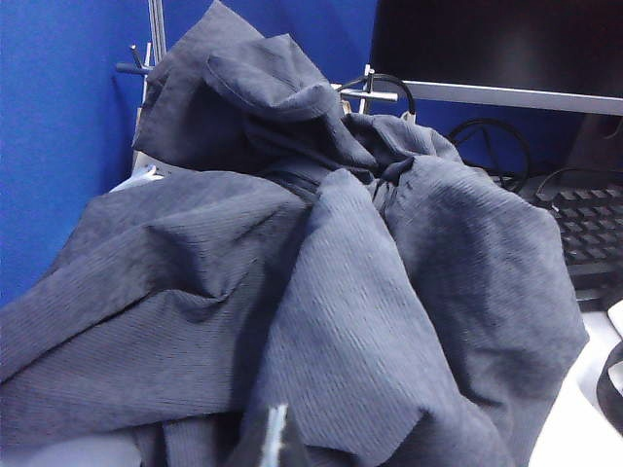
From this vantage point, how far off is pixel (x=204, y=353)? In cm, please. Digits only. Answer: 22.4
Pixel (x=252, y=348) to pixel (x=307, y=343), how far? In cm, please. Digits only. Answer: 6.5
How far from the camera would you say pixel (x=595, y=217) is? In cm, please. Digits only. Answer: 43.4
I need to know if pixel (x=65, y=290) is closer than 30 cm to the camera. Answer: yep
Not the pixel distance, the real one: how far is pixel (x=389, y=256) from pixel (x=65, y=290)? In cm, please. Digits only. Answer: 14.3
Which of these is closer to the viewer: pixel (x=252, y=348) or pixel (x=389, y=256)? Answer: pixel (x=389, y=256)
Give me the depth of pixel (x=113, y=161). In cm, please. Digits only. Answer: 40.1
Can you tell how far pixel (x=307, y=343) is from the camera? In cm, please. Digits only. Answer: 17.3
